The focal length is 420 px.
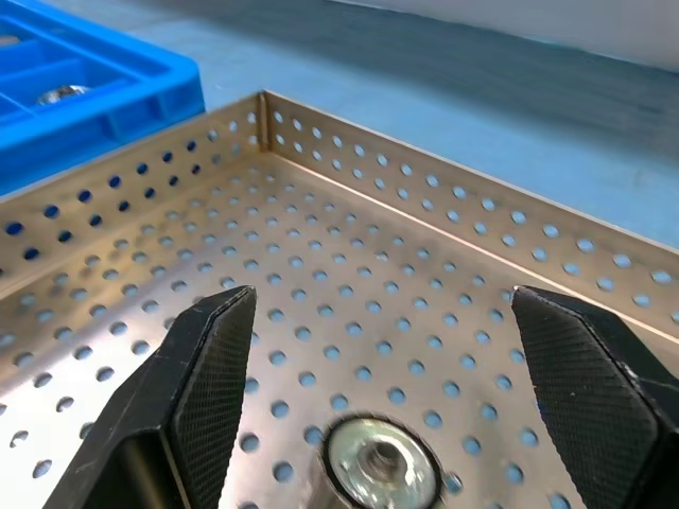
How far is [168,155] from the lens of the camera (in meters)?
0.219

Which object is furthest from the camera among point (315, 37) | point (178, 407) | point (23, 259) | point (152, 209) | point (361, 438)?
point (315, 37)

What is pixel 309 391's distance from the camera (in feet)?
0.513

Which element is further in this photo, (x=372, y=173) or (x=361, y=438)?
(x=372, y=173)

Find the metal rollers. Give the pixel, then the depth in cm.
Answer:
[384, 467], 11.1 cm

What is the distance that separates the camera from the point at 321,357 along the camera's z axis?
0.167m

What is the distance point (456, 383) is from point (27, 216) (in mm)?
189

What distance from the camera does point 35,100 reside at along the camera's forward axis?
0.258 meters

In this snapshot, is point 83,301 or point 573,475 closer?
point 573,475

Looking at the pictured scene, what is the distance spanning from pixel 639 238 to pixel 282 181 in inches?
7.15

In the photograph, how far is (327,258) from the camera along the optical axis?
0.686 feet

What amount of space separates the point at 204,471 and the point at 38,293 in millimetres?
162

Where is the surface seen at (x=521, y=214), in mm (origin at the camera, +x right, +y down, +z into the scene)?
(89, -19, 197)

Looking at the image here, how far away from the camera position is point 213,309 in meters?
0.082

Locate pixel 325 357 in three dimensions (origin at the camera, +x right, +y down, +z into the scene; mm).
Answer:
(-3, 41, 167)

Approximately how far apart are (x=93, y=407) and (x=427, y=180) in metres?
0.179

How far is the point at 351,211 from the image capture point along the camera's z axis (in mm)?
236

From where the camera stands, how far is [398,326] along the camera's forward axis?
0.181 m
